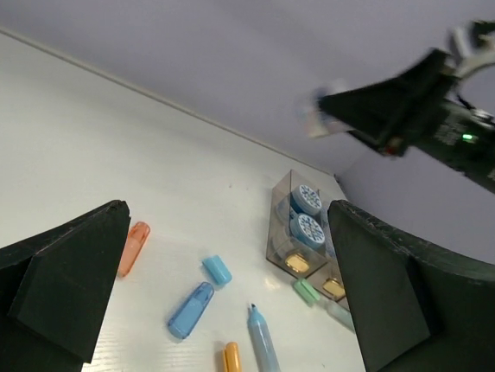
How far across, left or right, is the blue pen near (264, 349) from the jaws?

Right: 0.036 meters.

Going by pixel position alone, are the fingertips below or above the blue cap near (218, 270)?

Above.

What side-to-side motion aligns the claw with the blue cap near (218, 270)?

Left: 0.024 meters.

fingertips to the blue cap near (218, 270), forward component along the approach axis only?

~0.100 meters.

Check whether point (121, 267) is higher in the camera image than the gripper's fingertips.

No.

